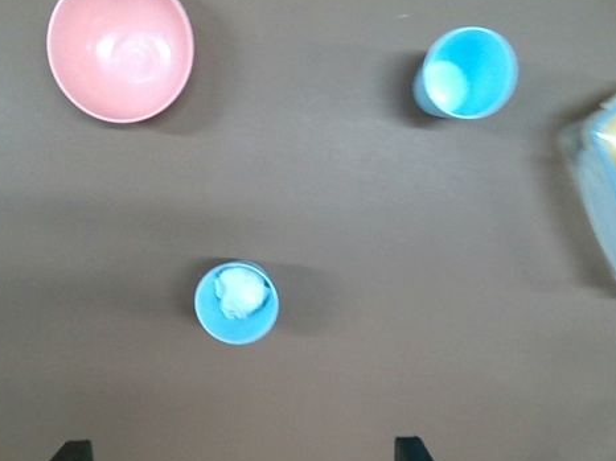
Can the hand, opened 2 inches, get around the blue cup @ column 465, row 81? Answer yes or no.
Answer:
No
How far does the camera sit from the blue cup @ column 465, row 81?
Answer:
The camera is 50.7 centimeters from the blue cup @ column 465, row 81.
